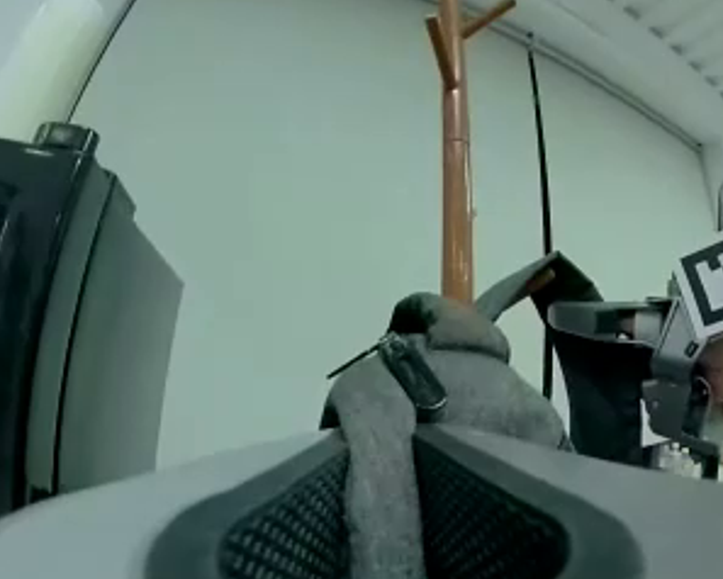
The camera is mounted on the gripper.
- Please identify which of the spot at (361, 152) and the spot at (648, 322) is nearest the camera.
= spot at (648, 322)
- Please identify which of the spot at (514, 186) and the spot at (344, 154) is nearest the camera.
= spot at (344, 154)
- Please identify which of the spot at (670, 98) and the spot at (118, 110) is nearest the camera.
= spot at (118, 110)
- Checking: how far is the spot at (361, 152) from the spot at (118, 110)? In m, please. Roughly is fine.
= 0.79
